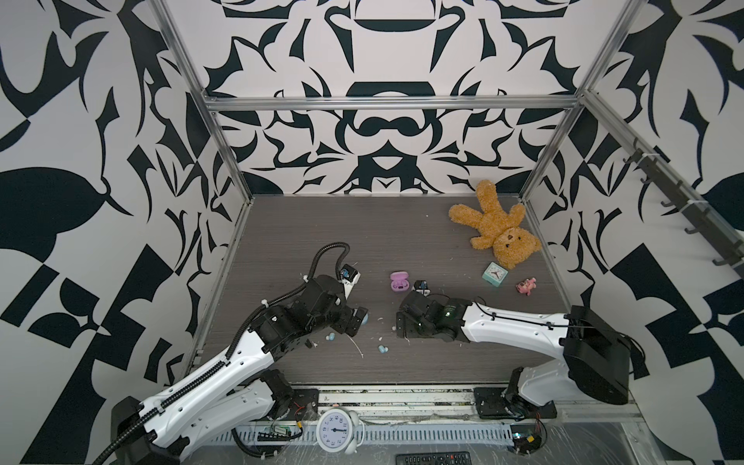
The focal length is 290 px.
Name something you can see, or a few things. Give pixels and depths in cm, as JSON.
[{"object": "purple earbud charging case", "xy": [399, 279], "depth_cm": 98.4}, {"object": "brown teddy bear", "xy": [513, 244], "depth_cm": 98.3}, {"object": "small teal alarm clock", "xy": [495, 274], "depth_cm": 98.6}, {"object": "aluminium base rail", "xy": [416, 403], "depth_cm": 76.9}, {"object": "small pink toy figure", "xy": [525, 286], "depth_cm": 94.8}]
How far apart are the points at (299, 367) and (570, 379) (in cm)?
64.7
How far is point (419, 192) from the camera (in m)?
1.284
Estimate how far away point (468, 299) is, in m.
0.610
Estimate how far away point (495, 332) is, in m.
0.540
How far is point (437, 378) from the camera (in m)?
0.798
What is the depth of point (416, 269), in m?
1.017
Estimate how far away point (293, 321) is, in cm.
53.3
